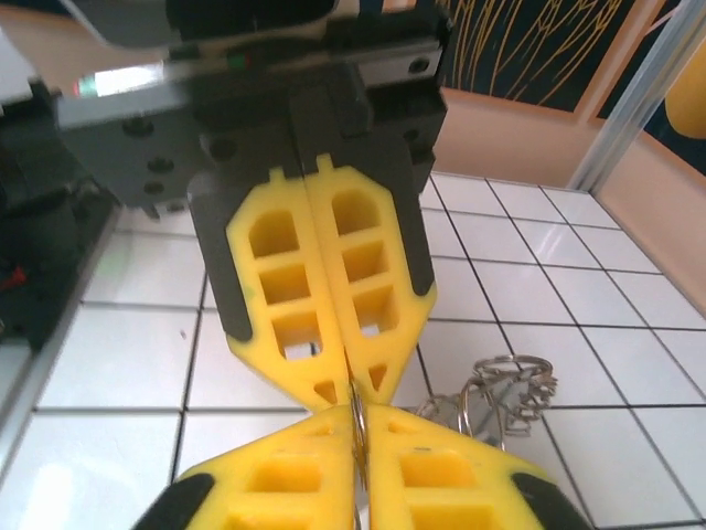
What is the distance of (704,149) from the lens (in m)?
0.606

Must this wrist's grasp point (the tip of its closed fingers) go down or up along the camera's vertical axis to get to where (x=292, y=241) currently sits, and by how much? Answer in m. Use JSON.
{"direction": "up", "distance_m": 0.042}

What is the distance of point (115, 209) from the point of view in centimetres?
46.7

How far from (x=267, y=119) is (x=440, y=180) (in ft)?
1.930

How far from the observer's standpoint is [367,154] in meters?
0.106

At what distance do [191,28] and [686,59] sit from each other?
0.801 meters

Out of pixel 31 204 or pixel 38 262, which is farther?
pixel 38 262

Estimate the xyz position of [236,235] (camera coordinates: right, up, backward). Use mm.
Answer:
(-27, 8, -101)

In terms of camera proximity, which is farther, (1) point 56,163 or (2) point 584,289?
(2) point 584,289

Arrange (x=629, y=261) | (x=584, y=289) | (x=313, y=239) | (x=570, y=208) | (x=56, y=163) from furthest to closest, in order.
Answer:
(x=570, y=208) → (x=629, y=261) → (x=584, y=289) → (x=56, y=163) → (x=313, y=239)

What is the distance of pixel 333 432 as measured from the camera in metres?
0.079

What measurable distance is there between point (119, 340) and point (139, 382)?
1.77 inches

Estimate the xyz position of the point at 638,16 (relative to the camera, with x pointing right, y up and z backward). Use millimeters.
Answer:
(410, 363, -619)

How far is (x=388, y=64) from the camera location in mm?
118

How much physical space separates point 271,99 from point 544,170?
771 mm

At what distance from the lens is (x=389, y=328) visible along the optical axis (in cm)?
11.3

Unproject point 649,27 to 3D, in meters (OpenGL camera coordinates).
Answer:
(0.433, 0.354, -0.630)

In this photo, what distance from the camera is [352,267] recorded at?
0.110m

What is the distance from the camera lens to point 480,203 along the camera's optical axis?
0.641m

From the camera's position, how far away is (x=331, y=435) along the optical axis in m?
0.077

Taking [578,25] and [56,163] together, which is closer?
[56,163]

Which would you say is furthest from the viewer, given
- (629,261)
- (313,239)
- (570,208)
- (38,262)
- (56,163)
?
(570,208)

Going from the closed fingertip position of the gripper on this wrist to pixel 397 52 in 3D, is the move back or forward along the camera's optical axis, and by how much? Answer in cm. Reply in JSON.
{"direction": "forward", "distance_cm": 2.4}

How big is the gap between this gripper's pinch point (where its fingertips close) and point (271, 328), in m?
0.030

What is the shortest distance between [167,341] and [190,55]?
0.990 feet

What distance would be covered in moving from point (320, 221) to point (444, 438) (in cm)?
5.5

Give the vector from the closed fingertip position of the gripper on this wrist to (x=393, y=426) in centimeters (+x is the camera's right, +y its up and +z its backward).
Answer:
(0.5, 0.5, 1.2)
